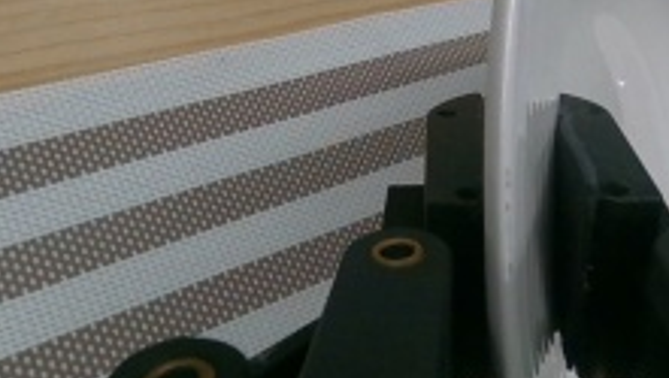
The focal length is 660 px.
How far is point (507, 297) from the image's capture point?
73 mm

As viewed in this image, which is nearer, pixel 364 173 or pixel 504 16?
pixel 504 16

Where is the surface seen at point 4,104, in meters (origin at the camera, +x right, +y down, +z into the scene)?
(-0.076, -0.020, 0.168)

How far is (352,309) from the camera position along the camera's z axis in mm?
66

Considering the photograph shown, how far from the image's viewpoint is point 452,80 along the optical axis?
0.207 meters

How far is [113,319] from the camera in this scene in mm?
158

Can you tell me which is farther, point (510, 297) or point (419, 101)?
point (419, 101)

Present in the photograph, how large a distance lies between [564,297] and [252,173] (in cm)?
10.7

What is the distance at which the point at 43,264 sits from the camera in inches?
6.23

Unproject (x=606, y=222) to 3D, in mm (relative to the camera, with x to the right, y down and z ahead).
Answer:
(32, 4, 75)

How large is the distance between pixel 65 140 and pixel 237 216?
4.4cm

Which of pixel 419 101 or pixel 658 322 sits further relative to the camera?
pixel 419 101

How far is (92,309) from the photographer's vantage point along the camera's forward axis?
0.516ft

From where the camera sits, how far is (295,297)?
16.9 centimetres

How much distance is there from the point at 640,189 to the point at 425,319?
33 mm

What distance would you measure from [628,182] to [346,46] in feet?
0.439

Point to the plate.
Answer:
(649, 7)

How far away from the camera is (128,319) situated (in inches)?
6.23
